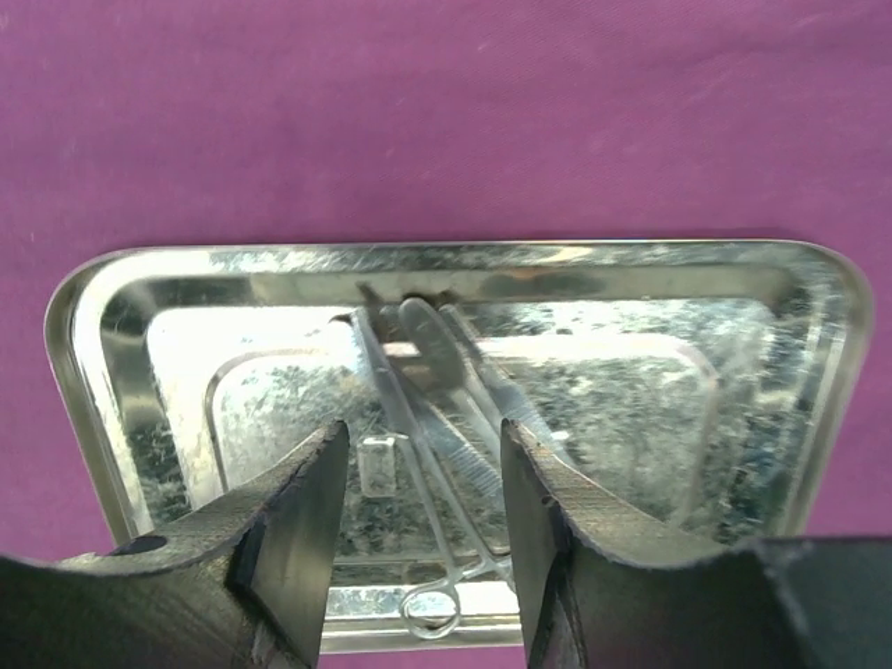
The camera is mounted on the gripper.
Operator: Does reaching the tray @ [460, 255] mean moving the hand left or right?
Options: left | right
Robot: right
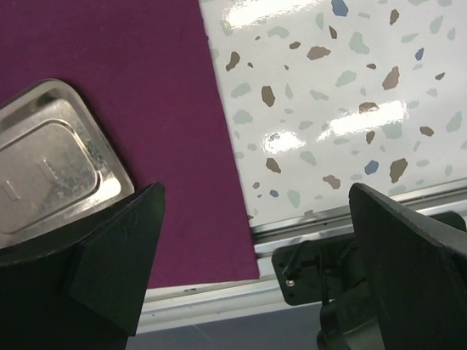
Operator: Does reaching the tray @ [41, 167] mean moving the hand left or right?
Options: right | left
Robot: left
